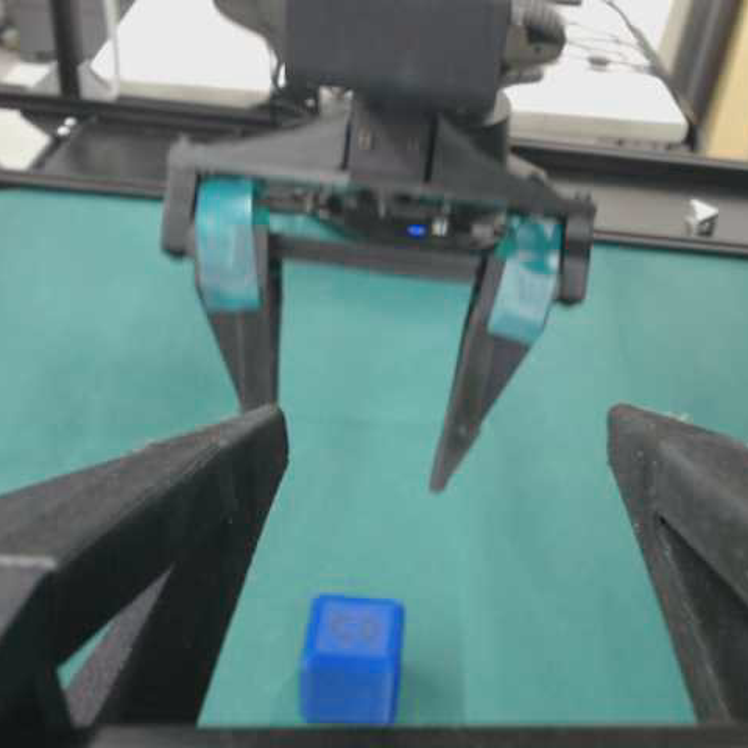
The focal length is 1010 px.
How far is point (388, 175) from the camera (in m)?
0.287
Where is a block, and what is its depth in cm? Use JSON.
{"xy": [352, 659], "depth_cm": 39.6}
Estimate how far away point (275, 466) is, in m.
0.152
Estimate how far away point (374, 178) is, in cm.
28.7
